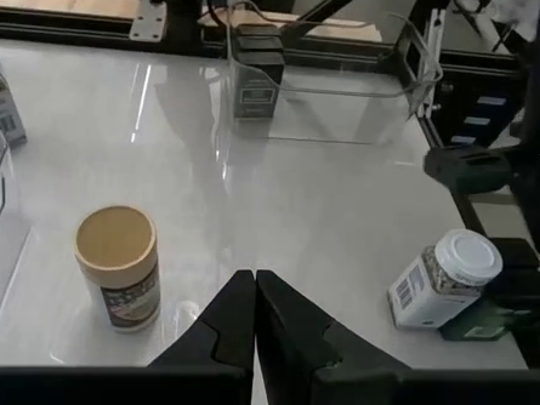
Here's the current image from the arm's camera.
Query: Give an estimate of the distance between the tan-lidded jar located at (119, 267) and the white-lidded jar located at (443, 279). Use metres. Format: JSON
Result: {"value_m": 0.239}
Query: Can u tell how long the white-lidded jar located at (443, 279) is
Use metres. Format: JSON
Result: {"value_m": 0.109}
